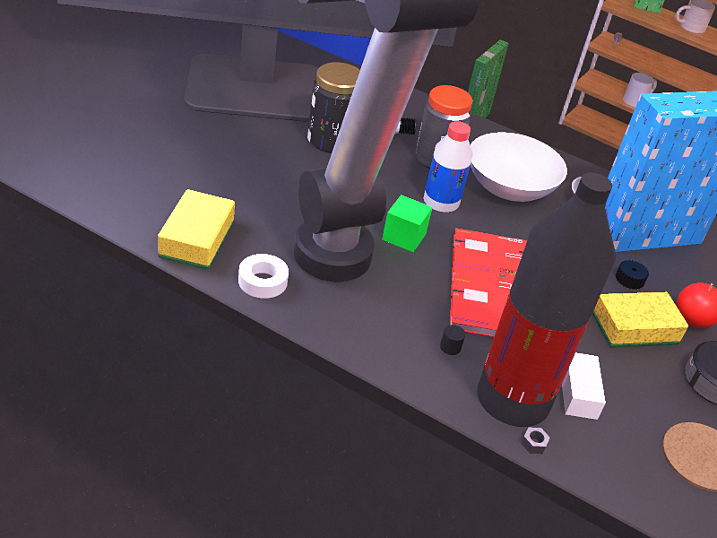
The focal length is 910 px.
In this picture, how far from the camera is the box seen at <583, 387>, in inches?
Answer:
41
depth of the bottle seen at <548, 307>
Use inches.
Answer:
36
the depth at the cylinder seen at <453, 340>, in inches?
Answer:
43
